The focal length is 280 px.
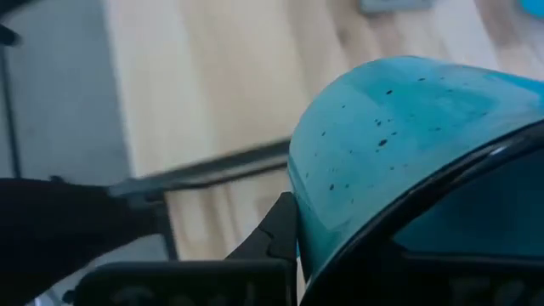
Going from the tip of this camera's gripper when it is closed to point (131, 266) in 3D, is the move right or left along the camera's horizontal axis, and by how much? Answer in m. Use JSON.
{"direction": "left", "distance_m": 0.029}

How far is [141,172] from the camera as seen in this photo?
28.2 cm

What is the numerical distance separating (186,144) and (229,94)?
6.4 cm

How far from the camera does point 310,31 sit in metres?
0.405

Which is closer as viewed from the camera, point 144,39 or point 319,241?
point 319,241

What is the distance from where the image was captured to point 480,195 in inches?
4.46

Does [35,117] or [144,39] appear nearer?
[144,39]

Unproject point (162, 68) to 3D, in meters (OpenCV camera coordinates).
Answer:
(-0.114, -0.090, 0.285)

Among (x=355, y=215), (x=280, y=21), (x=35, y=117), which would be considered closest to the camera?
(x=355, y=215)

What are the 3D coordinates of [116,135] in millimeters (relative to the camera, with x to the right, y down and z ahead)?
(-728, -90, 1281)

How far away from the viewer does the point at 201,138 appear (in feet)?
0.881

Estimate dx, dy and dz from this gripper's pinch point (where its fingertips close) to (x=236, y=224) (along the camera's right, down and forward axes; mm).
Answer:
(-64, 85, 300)

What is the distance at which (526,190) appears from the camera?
0.106 metres

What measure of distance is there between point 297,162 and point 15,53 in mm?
2018

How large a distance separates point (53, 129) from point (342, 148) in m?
1.704

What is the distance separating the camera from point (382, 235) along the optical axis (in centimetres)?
6.1

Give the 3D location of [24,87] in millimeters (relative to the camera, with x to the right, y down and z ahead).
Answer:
(-1303, -350, 1432)

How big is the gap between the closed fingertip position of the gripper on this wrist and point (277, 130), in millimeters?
148

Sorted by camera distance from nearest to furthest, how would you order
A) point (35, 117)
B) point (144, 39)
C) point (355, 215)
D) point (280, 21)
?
point (355, 215) < point (280, 21) < point (144, 39) < point (35, 117)

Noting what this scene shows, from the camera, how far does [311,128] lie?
0.107m

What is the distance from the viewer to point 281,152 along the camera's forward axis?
0.217 meters

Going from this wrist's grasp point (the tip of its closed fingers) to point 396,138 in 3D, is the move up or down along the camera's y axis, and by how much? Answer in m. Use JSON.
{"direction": "up", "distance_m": 0.023}

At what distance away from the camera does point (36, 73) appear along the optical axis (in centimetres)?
141.8

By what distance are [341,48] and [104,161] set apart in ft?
4.152

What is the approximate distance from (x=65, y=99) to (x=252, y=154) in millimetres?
1550

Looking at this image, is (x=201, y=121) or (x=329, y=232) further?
(x=201, y=121)

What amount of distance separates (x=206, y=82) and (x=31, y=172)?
5.277 feet
